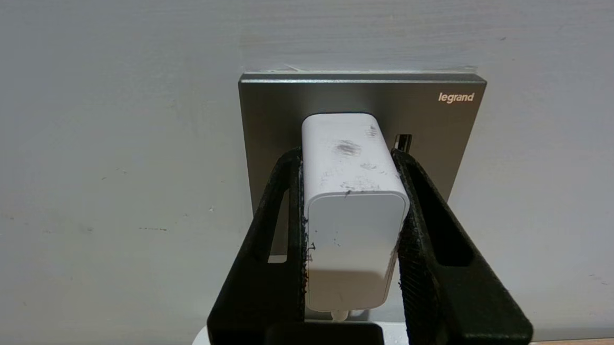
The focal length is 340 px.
[request] How far is the point at (160, 184) away from the point at (444, 302), in centimetres? Digits only.
[reply] 11.9
[request] Which sits in front relative to the camera, the point at (160, 184) or the point at (544, 265)?
[reply] point at (160, 184)
[request] Range to the point at (434, 56), in centimetres? Digits only.
[reply] 11.7
